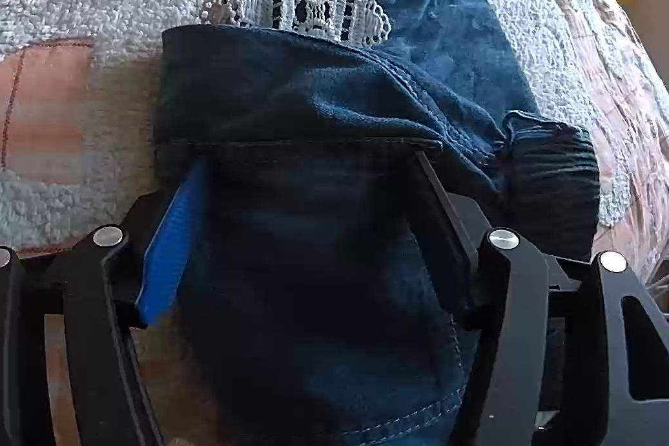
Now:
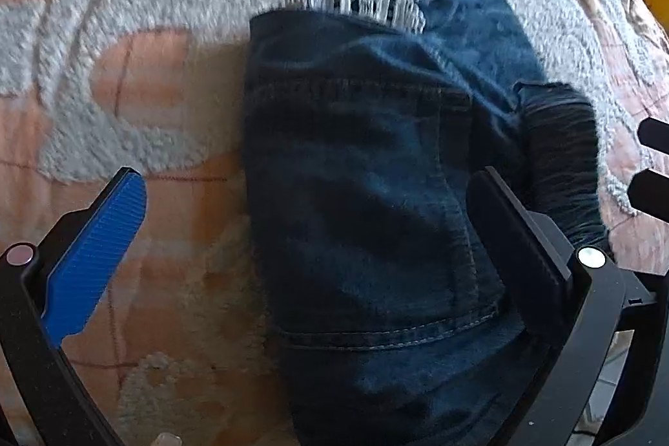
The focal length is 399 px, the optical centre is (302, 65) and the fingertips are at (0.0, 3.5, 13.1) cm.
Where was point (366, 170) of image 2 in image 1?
[315, 245]
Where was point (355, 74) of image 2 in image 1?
[294, 133]
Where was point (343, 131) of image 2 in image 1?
[283, 202]
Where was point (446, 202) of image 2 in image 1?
[422, 276]
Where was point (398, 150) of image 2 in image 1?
[353, 218]
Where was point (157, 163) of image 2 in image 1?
[57, 231]
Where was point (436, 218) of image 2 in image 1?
[411, 300]
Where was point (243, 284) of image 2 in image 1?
[181, 372]
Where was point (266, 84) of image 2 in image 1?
[182, 140]
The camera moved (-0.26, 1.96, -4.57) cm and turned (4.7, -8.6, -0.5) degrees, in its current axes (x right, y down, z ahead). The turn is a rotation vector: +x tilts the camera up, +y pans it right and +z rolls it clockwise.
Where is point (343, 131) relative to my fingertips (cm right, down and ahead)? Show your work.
Match in image 1: (283, 202)
Lens distortion: small
Without the rotation = (283, 202) rotated by (-4.7, 8.6, 0.5) degrees = (342, 241)
Shift in y = 241 - 131 = 110 px
Pixels from centre = 241 - 65 = 176 px
Depth = (focal length × move down - pixels from centre × move ahead) / shift = (399 × 1.96 - 176 × (-4.57)) / 110 = (782.04 - (-804.32)) / 110 = 1586.36 / 110 = 14.4 cm
Right of the camera = (x - centre x) × depth / focal length = (343 - 302) × 14.4 / 399 = 1.5 cm
Down from the camera = (y - centre y) × depth / focal length = (131 - 65) × 14.4 / 399 = 2.4 cm
From the fingertips = (right, down, depth) - fingertips = (1.5, 2.4, 14.4) - (0.0, 3.5, 13.1) = (1.5, -1.1, 1.3) cm
Would closing now pinch that exact spot? no
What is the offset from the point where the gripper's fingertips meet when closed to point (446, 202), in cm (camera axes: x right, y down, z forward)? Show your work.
Match in image 1: (422, 276)
Lens distortion: too large to triangulate
Depth by eye ≈ 12.5 cm
Right of the camera ≈ 4.9 cm
Down from the camera ≈ 4.7 cm
From the fingertips = (right, down, depth) - fingertips = (4.9, 4.7, 12.5) - (0.0, 3.5, 13.1) = (4.9, 1.2, -0.6) cm
Would closing now pinch that exact spot? maybe
